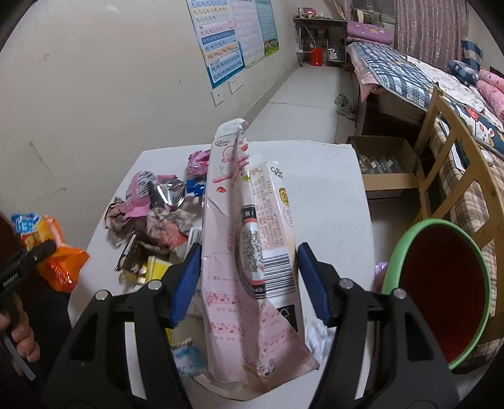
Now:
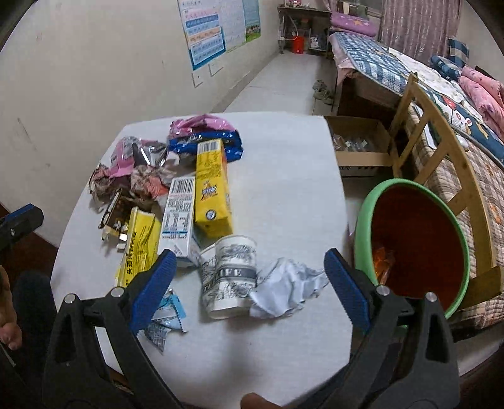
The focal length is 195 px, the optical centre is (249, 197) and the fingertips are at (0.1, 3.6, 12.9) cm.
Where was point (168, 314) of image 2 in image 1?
[187, 363]
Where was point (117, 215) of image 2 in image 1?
[134, 259]
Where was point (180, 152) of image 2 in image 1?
[198, 195]
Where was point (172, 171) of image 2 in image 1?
[191, 214]
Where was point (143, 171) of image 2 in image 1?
[159, 213]
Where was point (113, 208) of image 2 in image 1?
[130, 252]
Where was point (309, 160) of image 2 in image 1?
[338, 201]
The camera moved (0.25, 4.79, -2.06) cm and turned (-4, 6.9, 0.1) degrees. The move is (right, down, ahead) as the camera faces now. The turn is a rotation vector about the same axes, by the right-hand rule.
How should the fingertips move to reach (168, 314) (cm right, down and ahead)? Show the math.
Same point in image 1: (187, 363)
Lens distortion: too large to triangulate
Estimated depth ≈ 17.4 cm
Right of the camera ≈ -9.0 cm
Down from the camera ≈ 13.1 cm
From the fingertips = (right, down, depth) - fingertips = (-9.0, 13.1, 17.4) - (0.1, 3.6, 12.9) = (-9.1, 9.5, 4.5) cm
Between the fingers? no
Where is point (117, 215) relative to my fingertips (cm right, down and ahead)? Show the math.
Same point in image 1: (134, 259)
Lens distortion: too large to triangulate
Estimated depth ≈ 24.2 cm
Right of the camera ≈ -19.8 cm
Down from the camera ≈ 2.7 cm
From the fingertips = (right, down, depth) - fingertips = (-19.8, 2.7, 24.2) - (0.1, 3.6, 12.9) = (-19.9, -0.9, 11.3) cm
Between the fingers? no
